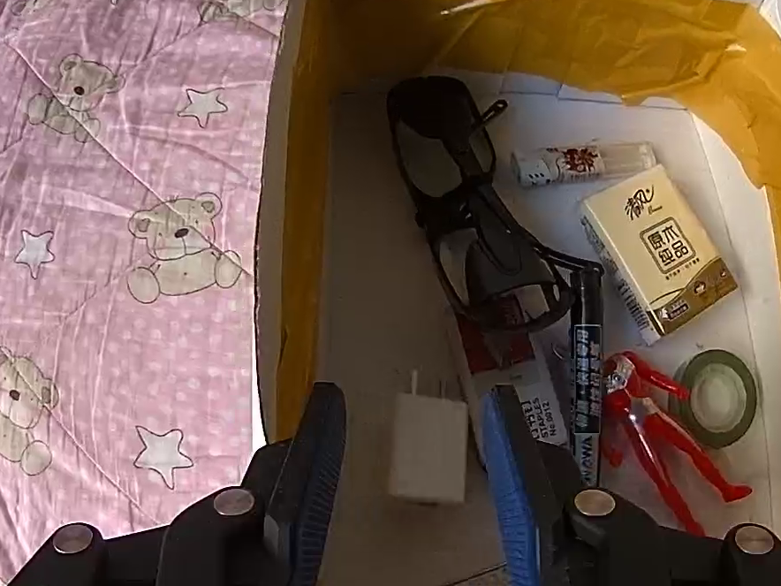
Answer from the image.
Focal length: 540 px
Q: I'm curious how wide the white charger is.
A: 3.0 cm.
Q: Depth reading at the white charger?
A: 21.1 cm.
